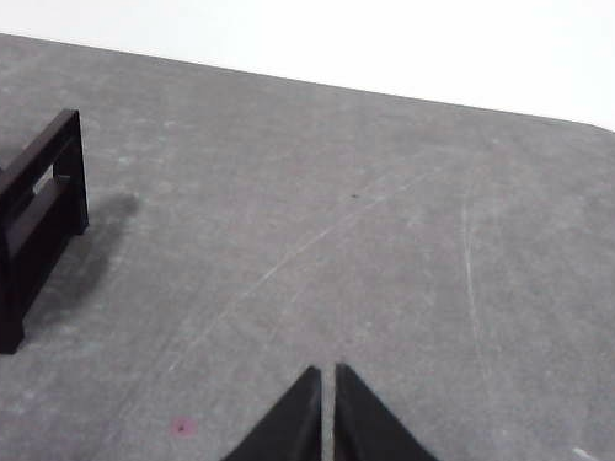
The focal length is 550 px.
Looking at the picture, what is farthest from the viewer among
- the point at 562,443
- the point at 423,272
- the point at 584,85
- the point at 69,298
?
the point at 584,85

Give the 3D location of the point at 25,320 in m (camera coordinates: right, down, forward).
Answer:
(-0.144, 0.046, 0.288)

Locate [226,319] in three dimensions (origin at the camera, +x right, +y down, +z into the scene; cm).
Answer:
(-4.5, 5.0, 30.9)

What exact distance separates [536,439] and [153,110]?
44.4 centimetres

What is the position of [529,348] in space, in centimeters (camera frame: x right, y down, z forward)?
(13.3, 7.1, 32.6)

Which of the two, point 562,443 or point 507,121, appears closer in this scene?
point 562,443

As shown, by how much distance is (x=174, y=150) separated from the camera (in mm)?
482

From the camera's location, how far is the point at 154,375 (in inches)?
10.55

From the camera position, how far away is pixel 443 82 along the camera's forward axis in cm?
71.2

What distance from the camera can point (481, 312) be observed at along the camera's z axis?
35.0 centimetres

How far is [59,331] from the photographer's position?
284 millimetres

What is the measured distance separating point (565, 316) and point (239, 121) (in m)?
0.35

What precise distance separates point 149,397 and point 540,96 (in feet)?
2.12

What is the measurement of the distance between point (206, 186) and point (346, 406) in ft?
1.16

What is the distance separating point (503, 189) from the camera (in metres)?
0.52

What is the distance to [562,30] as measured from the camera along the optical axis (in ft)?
2.22

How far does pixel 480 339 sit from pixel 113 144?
33.3 cm

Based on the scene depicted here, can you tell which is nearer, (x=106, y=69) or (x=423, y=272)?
(x=423, y=272)

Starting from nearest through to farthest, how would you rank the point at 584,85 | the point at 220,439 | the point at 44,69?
1. the point at 220,439
2. the point at 44,69
3. the point at 584,85

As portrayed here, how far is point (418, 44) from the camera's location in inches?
27.09

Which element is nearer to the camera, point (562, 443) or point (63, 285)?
point (562, 443)

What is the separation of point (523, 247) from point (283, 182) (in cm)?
19.9

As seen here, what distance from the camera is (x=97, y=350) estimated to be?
27.6 cm
